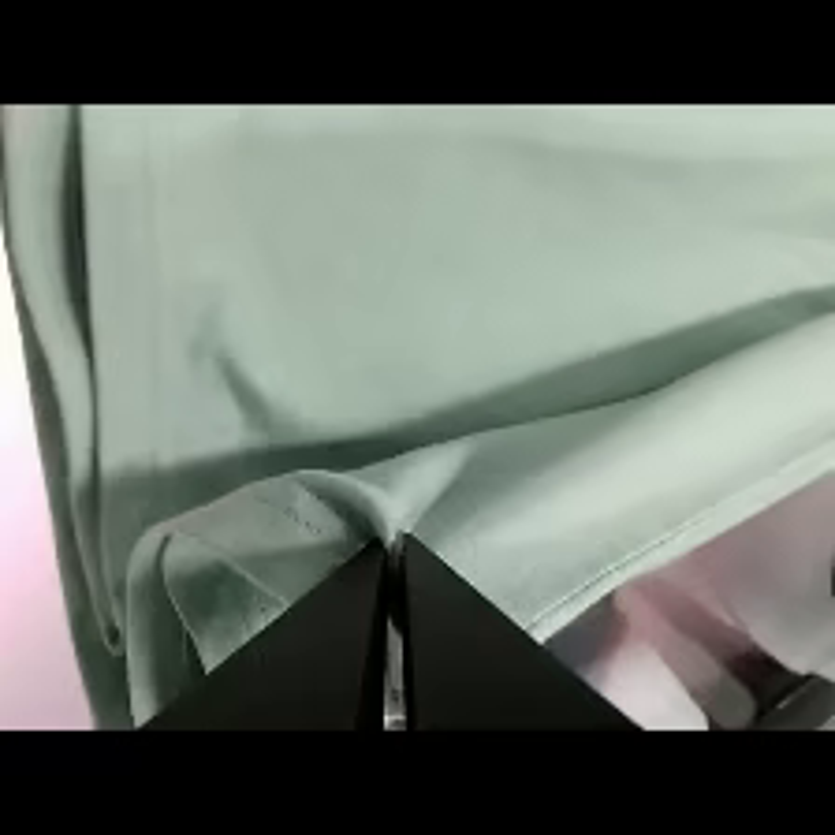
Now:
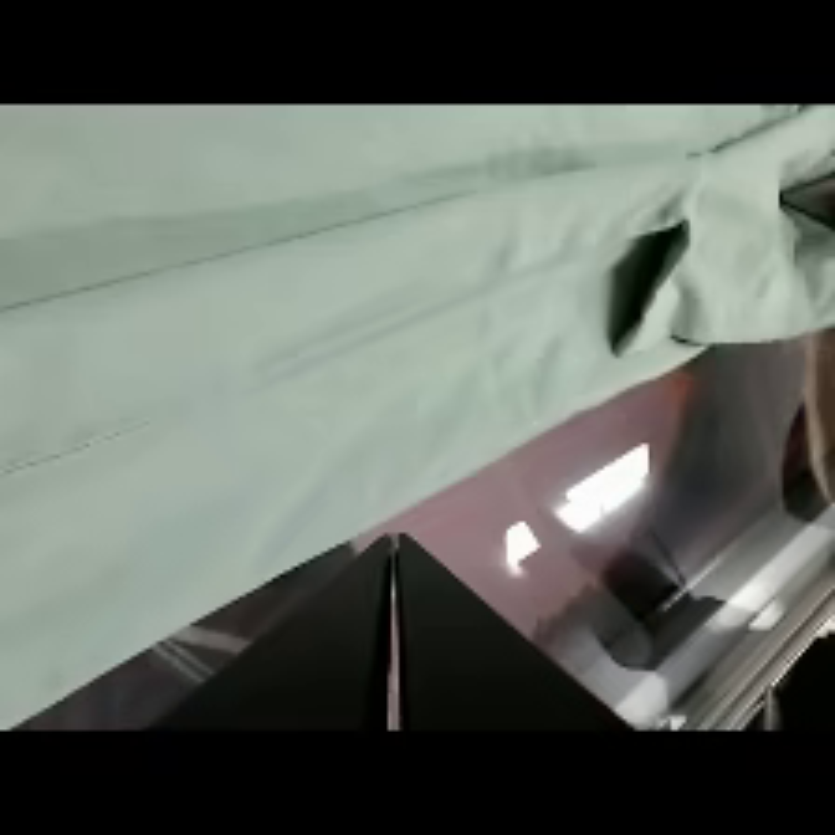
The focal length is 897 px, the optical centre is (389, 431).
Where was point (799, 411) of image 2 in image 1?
out of view
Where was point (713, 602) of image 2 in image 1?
out of view
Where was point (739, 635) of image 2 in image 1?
out of view
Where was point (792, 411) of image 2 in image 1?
out of view
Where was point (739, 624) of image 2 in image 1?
out of view
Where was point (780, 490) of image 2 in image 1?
out of view
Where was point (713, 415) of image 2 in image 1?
out of view
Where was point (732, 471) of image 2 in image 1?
out of view
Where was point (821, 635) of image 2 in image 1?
out of view
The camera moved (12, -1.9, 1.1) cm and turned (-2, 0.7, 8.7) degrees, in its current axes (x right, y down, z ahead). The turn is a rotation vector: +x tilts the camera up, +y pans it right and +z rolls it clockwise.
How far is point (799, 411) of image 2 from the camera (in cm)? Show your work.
Same point in image 1: out of view, so can't triangulate
Depth by eye ≈ 74.4 cm
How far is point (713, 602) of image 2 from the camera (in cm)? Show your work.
Same point in image 1: out of view, so can't triangulate
Depth by eye ≈ 67.7 cm
